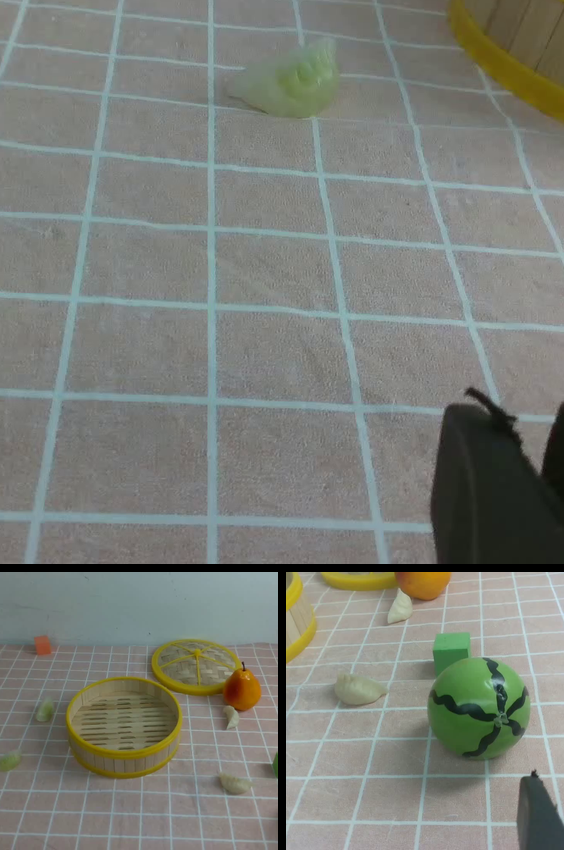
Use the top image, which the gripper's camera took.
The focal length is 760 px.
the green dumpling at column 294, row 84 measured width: 4.6cm
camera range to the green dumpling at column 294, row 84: 35.9cm
